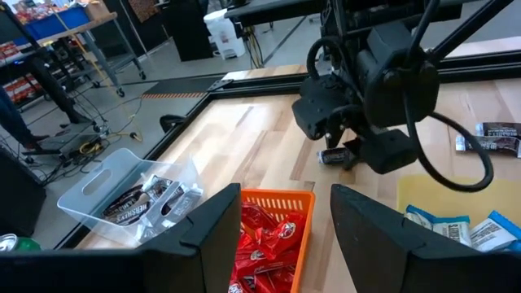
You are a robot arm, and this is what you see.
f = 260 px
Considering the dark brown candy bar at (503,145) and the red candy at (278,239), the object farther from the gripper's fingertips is the dark brown candy bar.
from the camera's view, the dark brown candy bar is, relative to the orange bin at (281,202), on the right.
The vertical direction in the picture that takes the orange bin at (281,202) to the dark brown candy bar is up.
